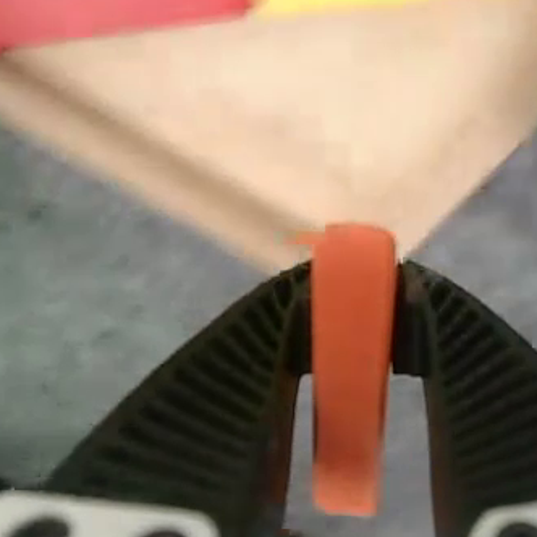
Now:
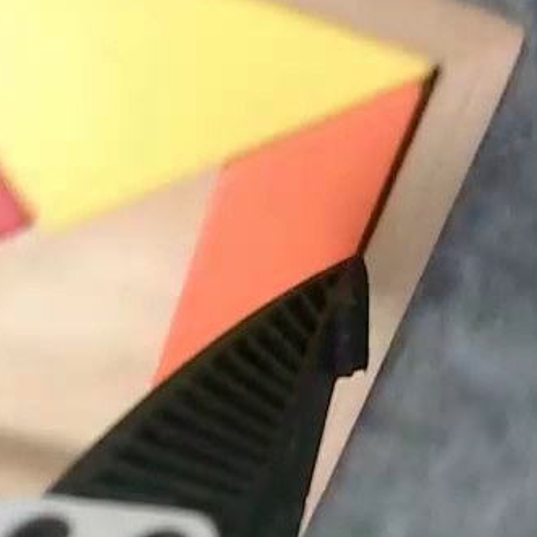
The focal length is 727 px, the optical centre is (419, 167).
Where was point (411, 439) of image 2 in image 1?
out of view
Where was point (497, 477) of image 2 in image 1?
out of view
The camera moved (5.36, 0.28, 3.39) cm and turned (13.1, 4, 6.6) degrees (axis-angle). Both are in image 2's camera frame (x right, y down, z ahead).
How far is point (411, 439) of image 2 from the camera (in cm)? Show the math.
Same point in image 1: out of view, so can't triangulate
Depth ≈ 15.0 cm
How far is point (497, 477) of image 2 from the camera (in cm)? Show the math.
Same point in image 1: out of view, so can't triangulate
Depth ≈ 15.5 cm
